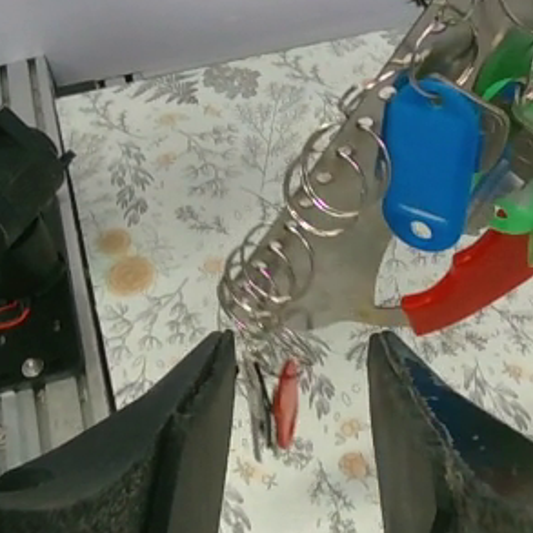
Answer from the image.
Prompt: If this photo were rotated 180 degrees, would the blue key at pixel (432, 135) end up right of centre?
Response: no

Prompt: If a horizontal line sweeps down the photo from its top edge, which would it touch first, the blue key at pixel (432, 135) or the red curved clip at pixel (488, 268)?
Response: the blue key

Prompt: Swinging the camera to the left, is the red curved clip lost from view later or earlier than the middle of the current shot?
Response: earlier

